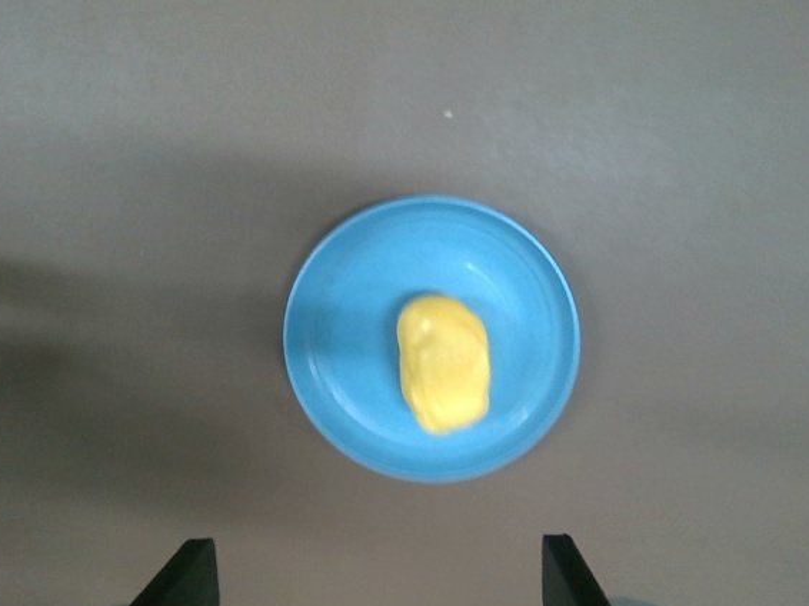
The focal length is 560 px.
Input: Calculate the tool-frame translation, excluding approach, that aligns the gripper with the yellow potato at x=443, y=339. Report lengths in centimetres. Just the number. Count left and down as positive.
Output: -2.9, -4.2
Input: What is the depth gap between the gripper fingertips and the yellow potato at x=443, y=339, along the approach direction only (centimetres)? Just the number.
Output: 18.3
